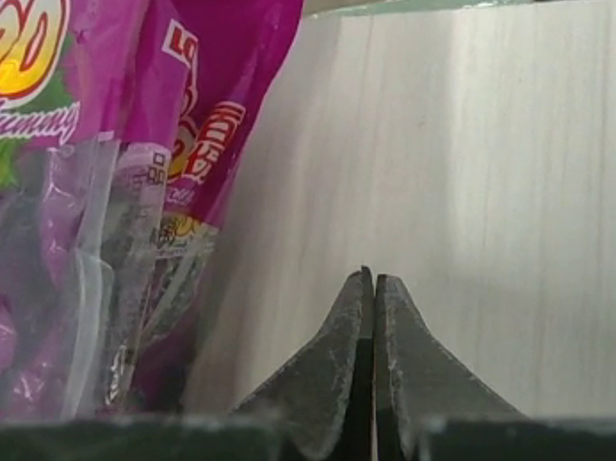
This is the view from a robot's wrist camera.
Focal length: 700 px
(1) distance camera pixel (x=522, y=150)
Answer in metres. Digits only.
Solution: 0.164
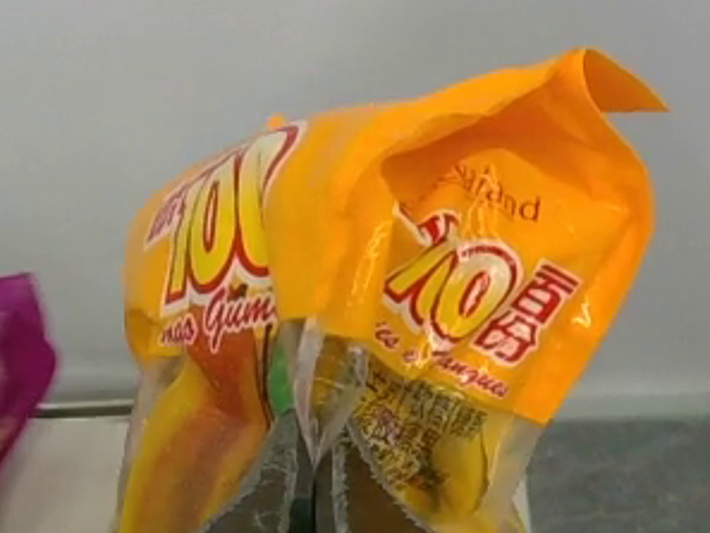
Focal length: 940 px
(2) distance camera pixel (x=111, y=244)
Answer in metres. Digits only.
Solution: 0.683
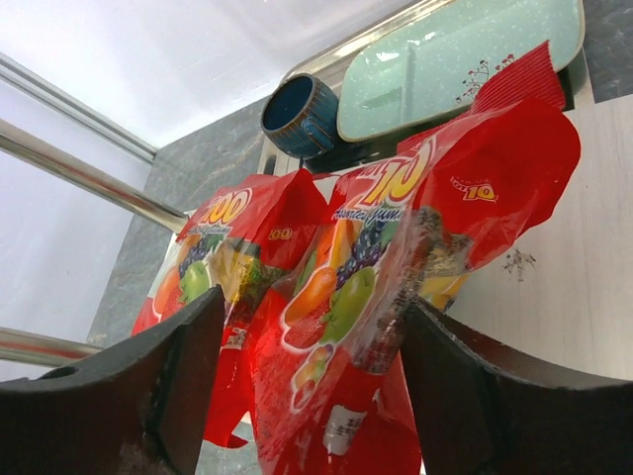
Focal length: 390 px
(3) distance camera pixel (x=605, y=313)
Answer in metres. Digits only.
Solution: 0.176
